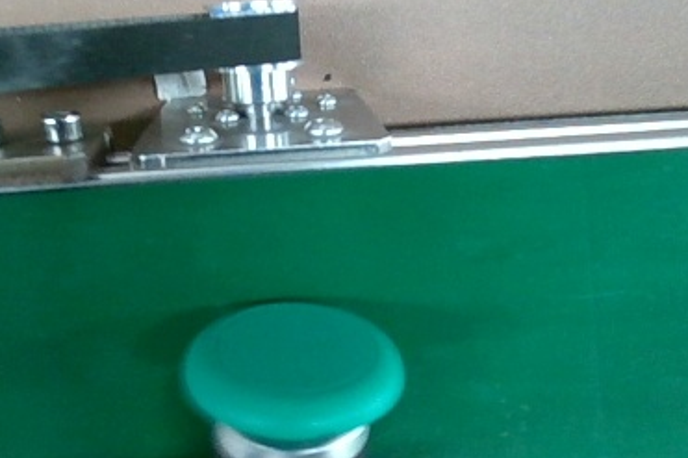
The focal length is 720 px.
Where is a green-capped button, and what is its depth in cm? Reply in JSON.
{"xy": [288, 371], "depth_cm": 13.4}
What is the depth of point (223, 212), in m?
0.135
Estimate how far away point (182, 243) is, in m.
0.137
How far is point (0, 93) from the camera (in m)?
0.140
